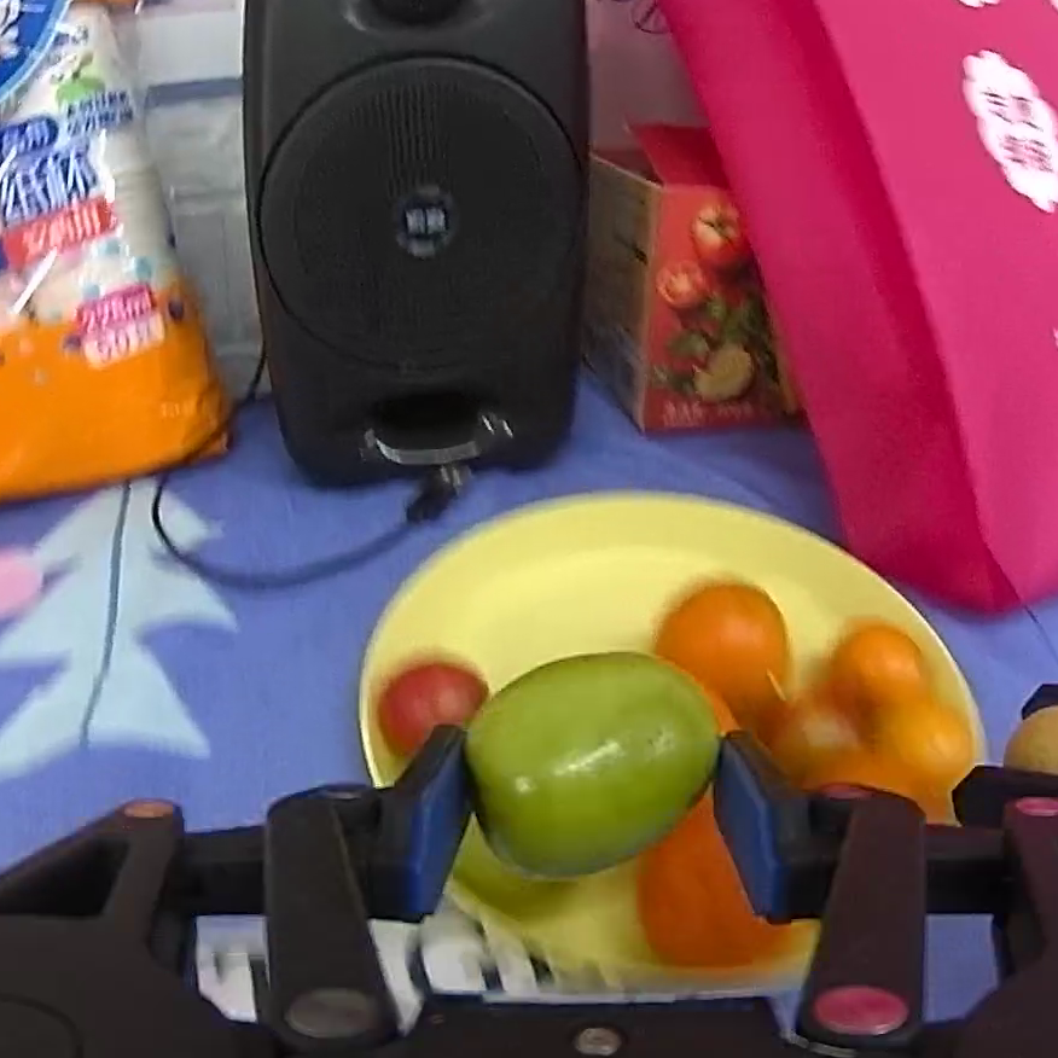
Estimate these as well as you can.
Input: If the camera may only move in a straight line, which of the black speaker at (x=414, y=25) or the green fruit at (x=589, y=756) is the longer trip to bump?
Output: the black speaker
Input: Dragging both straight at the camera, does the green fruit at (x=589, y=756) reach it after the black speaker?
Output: no
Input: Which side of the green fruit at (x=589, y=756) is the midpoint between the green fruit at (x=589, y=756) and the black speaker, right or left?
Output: left
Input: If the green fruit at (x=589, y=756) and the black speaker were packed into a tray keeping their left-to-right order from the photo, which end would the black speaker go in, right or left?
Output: left
